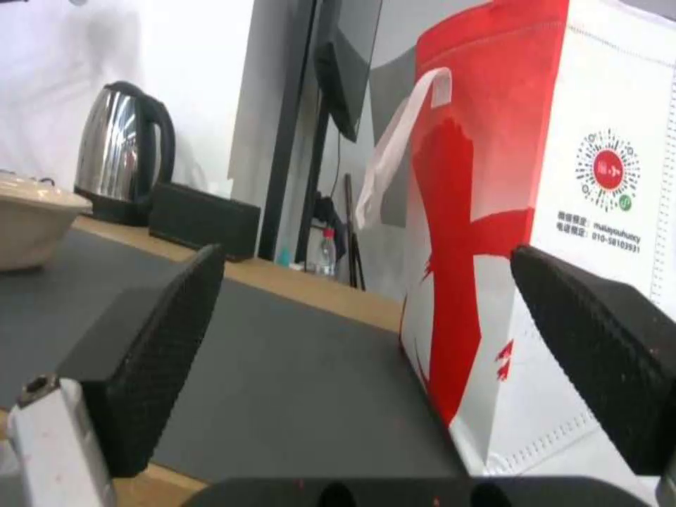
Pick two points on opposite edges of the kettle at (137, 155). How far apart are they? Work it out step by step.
True size ≈ 20.3 cm
Edge pixels: (80, 144), (173, 163)
Apparent size = √((173 - 80)² + (163 - 144)²) = 95 px
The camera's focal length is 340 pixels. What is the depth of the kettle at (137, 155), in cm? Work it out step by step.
Distance from the camera = focal length × true size / apparent size = 340 × 20.3 / 95 = 72.7 cm
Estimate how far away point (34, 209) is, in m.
0.36
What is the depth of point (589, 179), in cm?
27.5
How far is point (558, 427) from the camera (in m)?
0.29
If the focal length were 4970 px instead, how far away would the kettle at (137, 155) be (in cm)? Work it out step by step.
Distance from the camera = focal length × true size / apparent size = 4970 × 20.3 / 95 = 1062.0 cm
